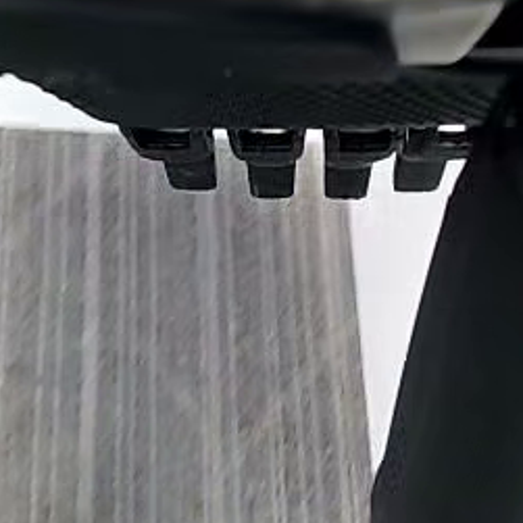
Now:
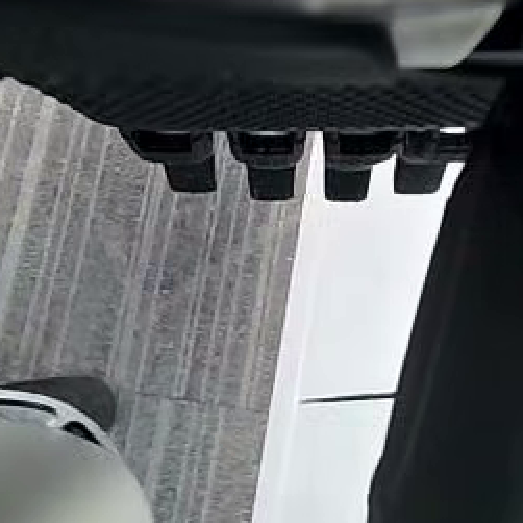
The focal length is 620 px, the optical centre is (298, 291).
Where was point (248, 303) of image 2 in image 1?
[329, 423]
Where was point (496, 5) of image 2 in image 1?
on the gripper
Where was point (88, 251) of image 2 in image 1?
[159, 410]
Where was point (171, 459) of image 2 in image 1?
out of view
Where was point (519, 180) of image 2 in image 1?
on the gripper
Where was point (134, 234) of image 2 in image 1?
[200, 381]
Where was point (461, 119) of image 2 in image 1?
on the gripper
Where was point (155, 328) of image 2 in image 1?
[242, 473]
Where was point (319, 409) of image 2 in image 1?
out of view
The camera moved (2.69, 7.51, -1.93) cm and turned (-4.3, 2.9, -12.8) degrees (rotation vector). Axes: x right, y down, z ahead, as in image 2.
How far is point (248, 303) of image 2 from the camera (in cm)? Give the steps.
In image 1: (329, 423)
Lens distortion: small
Corrected for the turn = (329, 423) rotated by (4.3, -2.9, 12.8) degrees = (273, 375)
Disparity in y = 375 - 303 = 72 px
Pixels from centre = 375 - 291 = 84 px
Depth = (focal length * move down - pixels from centre * move ahead) / disparity = (620 * 7.51 - 84 * (-1.93)) / 72 = (4656.2 - (-162.12)) / 72 = 4818.32 / 72 = 66.9 cm
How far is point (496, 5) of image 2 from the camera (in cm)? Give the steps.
In image 1: it moves with the camera, so can't triangulate
Depth: about 5.4 cm
